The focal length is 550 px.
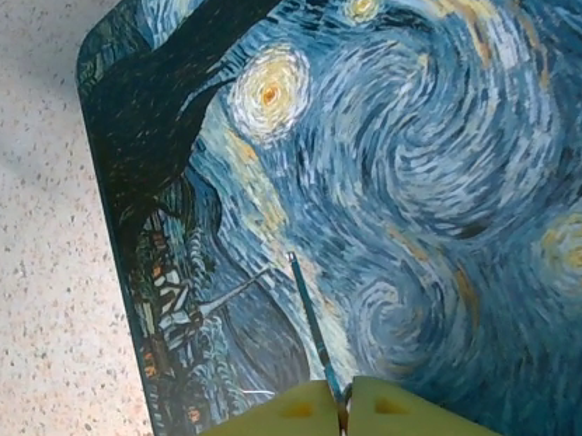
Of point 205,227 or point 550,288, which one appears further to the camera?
point 205,227

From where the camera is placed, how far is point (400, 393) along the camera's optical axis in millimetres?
83

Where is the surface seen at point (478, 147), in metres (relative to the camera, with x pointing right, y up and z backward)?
(0.035, 0.013, -0.099)

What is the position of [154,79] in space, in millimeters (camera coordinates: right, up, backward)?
(-37, 38, -153)

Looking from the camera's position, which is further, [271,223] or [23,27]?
[23,27]

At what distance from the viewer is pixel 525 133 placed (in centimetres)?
9.4

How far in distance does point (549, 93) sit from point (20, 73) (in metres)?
0.33

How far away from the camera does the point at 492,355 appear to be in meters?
0.09

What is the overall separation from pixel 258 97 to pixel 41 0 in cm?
27.1

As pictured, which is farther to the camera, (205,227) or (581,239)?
(205,227)

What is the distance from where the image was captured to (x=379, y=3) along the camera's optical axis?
0.12m

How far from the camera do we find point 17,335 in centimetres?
29.6

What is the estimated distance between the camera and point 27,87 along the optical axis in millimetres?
330

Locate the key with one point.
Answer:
[313,321]

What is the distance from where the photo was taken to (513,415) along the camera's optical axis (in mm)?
89

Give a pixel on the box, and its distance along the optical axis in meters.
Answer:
[488, 143], 0.098 meters

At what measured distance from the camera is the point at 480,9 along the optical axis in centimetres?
10.2

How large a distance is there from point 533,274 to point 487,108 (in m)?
0.03

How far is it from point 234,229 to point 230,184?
11 mm
